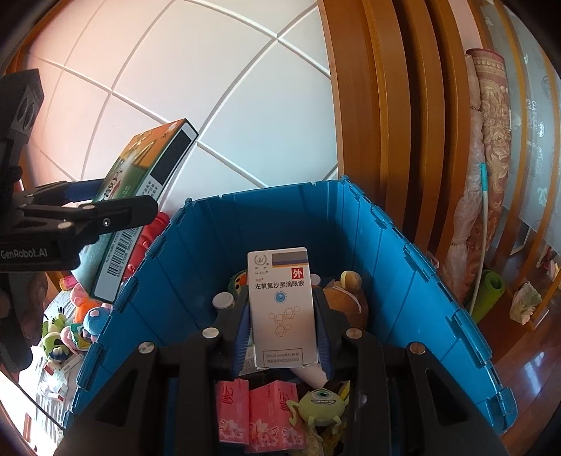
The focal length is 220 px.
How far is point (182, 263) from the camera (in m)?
0.404
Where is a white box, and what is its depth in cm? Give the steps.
Pixel: (281, 301)
Edges: (251, 311), (312, 305)
Apparent size = √((312 - 251)² + (311 - 305)²) = 61 px
Actual size ≈ 3.1 cm
Depth = focal length · actual size / apparent size = 220 · 3.1 / 61 = 11.2 cm
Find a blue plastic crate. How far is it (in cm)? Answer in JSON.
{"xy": [205, 244], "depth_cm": 53.1}
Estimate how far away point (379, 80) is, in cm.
42.3
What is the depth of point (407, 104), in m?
0.430
